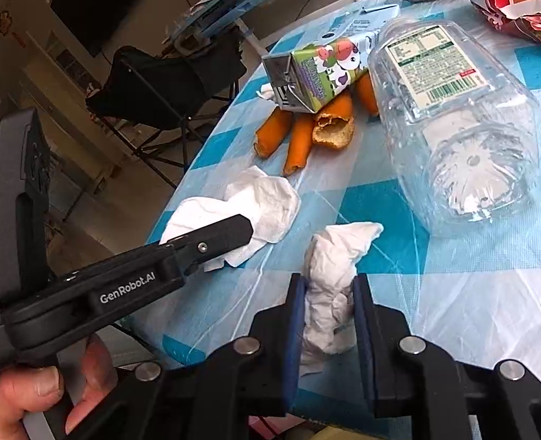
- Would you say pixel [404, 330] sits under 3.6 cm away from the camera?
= no
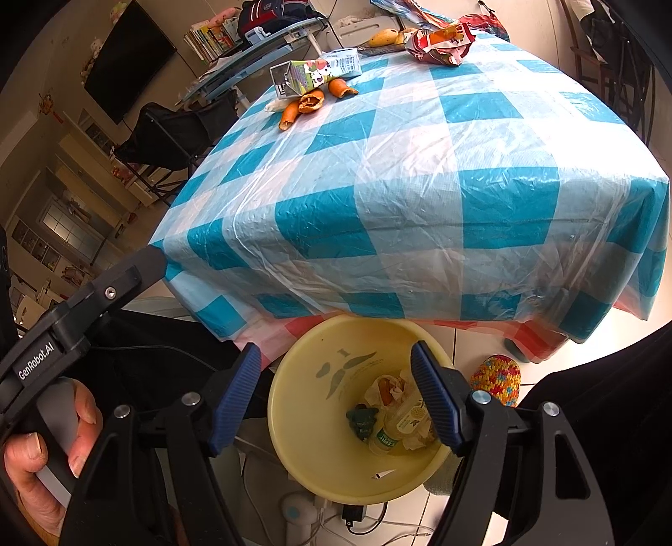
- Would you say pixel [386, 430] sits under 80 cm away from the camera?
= yes
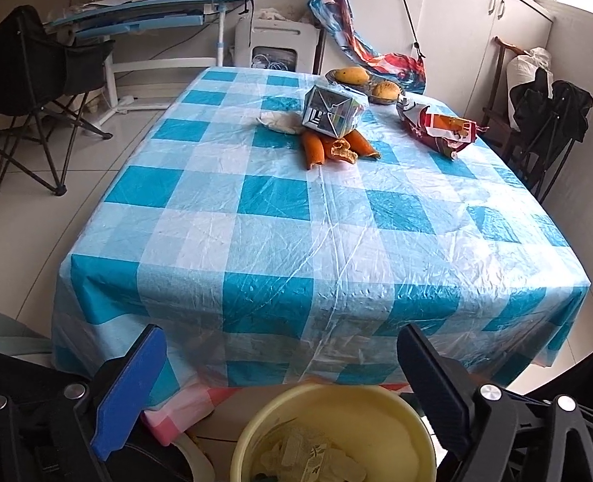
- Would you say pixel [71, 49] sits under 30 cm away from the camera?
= no
